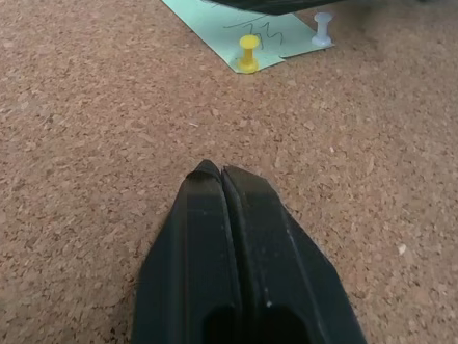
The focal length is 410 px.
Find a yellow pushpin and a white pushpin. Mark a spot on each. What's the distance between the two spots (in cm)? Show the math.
Yellow pushpin: pixel (249, 49), depth ≈ 14.3 cm
White pushpin: pixel (324, 26), depth ≈ 15.9 cm
Offset across the image ≈ 3.4 cm
Depth offset = 15.9 - 14.3 = 1.6 cm
Straight-line distance = √(offset across the image² + depth offset²) = √(3.4² + 1.6²) = 3.8 cm
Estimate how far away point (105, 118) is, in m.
0.124
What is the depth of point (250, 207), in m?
0.078
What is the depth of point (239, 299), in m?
0.061
